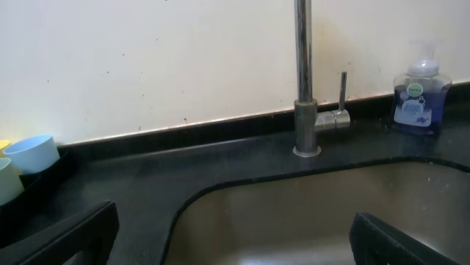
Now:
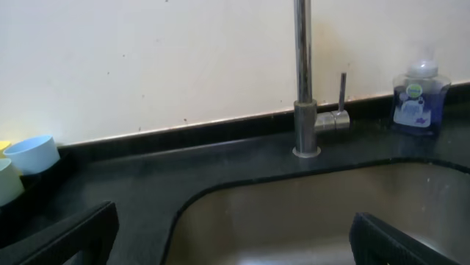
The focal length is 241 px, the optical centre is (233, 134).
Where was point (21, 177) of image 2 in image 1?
[21, 177]
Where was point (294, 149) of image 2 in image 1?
[295, 148]
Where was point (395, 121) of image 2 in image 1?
[395, 120]
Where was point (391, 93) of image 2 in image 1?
[392, 92]
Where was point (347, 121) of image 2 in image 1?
[348, 120]
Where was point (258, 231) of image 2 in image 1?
[259, 230]
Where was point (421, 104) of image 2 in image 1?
[422, 104]
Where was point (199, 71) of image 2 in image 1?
[199, 70]
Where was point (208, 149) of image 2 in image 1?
[208, 149]
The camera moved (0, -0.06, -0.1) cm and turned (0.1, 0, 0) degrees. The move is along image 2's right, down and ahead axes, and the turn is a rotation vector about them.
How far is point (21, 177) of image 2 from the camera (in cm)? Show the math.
Same point in image 1: (21, 177)
Lens distortion: small
Corrected for the turn = (21, 177) rotated by (-0.1, 0, 0) degrees = (21, 177)
Disparity in x = 21 - 21 = 0 px, too small to triangulate
Depth by eye ≈ 44.5 cm
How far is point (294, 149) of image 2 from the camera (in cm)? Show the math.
Same point in image 1: (295, 148)
Lens distortion: small
Corrected for the turn = (295, 148) rotated by (-0.1, 0, 0) degrees = (295, 148)
Disparity in x = 295 - 294 = 1 px, too small to triangulate
Depth by eye ≈ 44.3 cm
